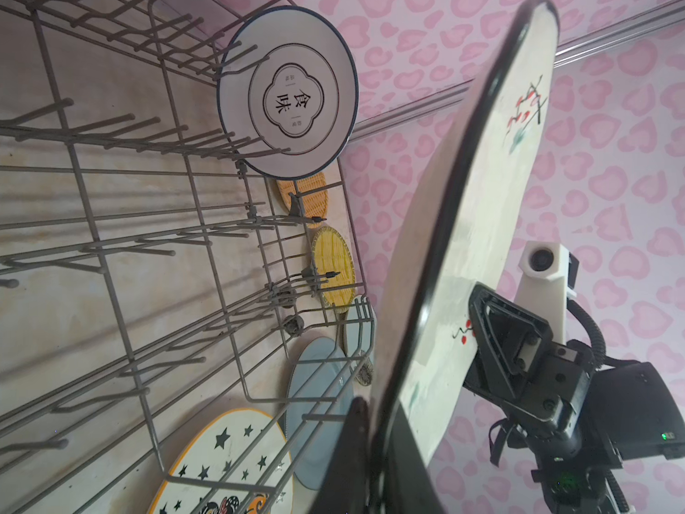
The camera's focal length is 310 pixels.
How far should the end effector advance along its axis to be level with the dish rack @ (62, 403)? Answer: roughly 10.8 centimetres
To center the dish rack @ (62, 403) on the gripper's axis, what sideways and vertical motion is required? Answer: left: 24.9 centimetres and down: 13.6 centimetres
